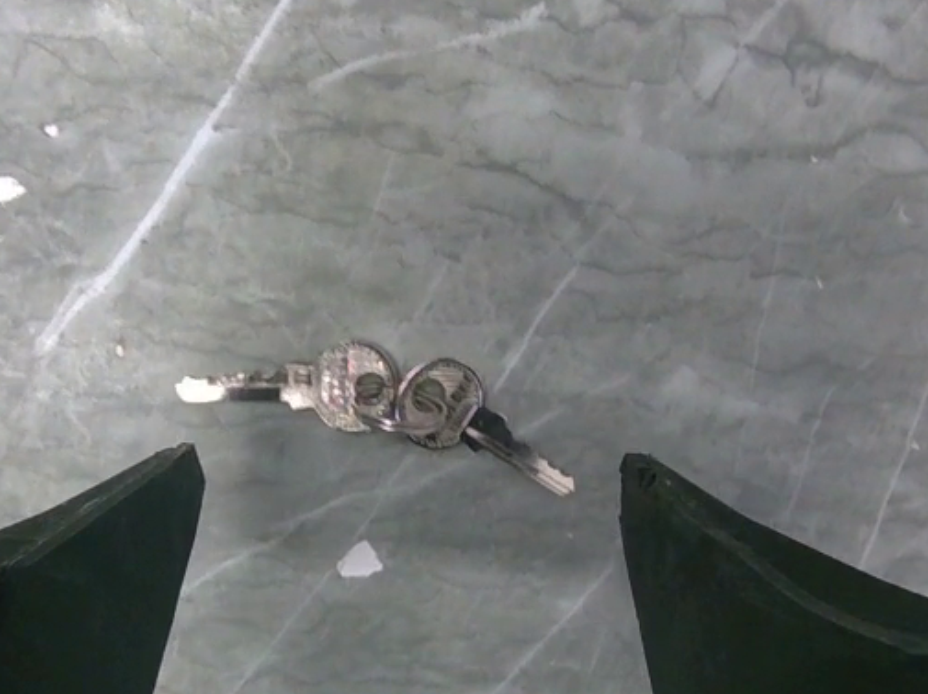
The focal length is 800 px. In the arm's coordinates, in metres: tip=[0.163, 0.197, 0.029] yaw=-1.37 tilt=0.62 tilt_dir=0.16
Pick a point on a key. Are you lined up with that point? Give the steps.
Key: at (440, 401)
Going straight down, the gripper lands at: (405, 430)
Gap right in the image: about 0.007 m
Gap up in the image: about 0.006 m
Image right, in the arm's axes = (cos(yaw), sin(yaw)) = (cos(-1.37), sin(-1.37)) = (0.199, -0.980)
Image up, in the arm's axes = (-sin(yaw), cos(yaw)) = (0.980, 0.199)
Move = gap right * image right + gap up * image up = 0.007 * (0.199, -0.980) + 0.006 * (0.980, 0.199) = (0.007, -0.006) m
Target = tip + move = (0.163, 0.197) + (0.007, -0.006) = (0.170, 0.191) m
Distance to move = sqrt(0.007^2 + (-0.006)^2) = 0.009 m
Lined up (within 0.02 m)? 0.009 < 0.02, so yes
